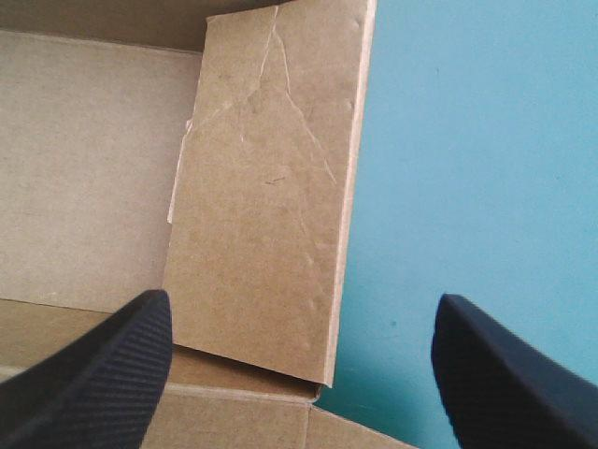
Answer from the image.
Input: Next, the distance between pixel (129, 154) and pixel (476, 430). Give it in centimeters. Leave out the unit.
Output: 27.0
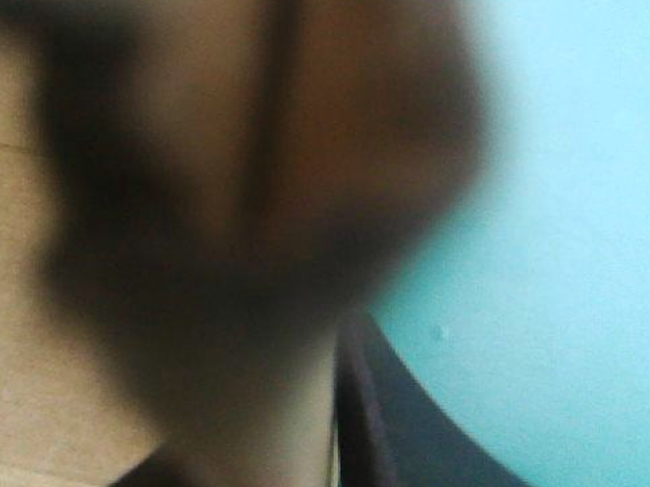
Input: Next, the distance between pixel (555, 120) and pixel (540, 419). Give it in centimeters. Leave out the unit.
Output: 10.3
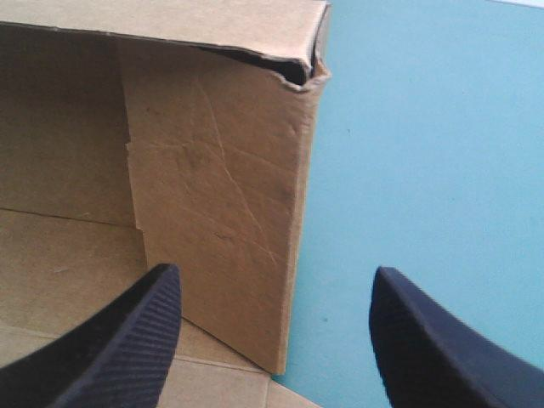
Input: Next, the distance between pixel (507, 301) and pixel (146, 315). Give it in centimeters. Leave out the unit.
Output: 29.0
